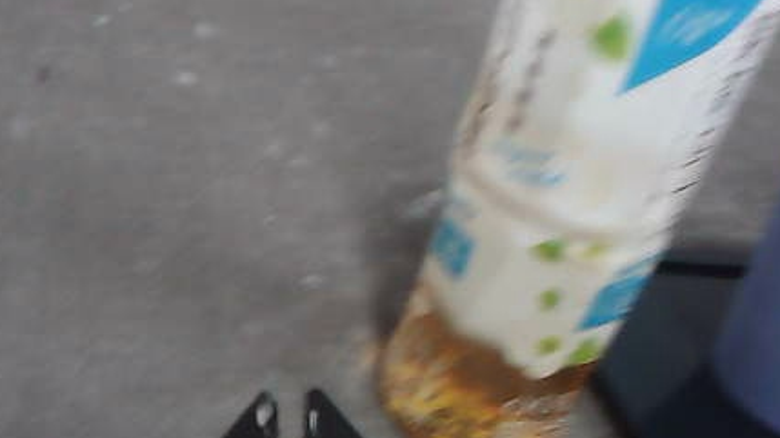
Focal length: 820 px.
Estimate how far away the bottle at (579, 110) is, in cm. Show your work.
Actual size ≈ 6.0 cm
Opposite edges: (479, 76), (710, 155)
Apparent size = √((710 - 479)² + (155 - 76)²) = 244 px
Depth = focal length × actual size / apparent size = 820 × 6.0 / 244 = 20.2 cm
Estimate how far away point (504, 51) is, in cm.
21.2
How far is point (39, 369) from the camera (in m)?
0.277
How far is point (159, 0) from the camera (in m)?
0.554
